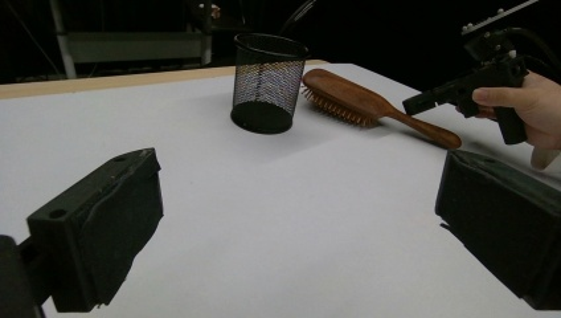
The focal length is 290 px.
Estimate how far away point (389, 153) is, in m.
0.372
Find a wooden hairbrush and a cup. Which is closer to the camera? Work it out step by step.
Wooden hairbrush: pixel (347, 101), depth ≈ 39.3 cm
Cup: pixel (271, 56), depth ≈ 30.0 cm
Compare the depths: 30.0 < 39.3
Closer: cup
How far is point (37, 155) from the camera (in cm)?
25.4
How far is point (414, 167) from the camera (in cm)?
35.0
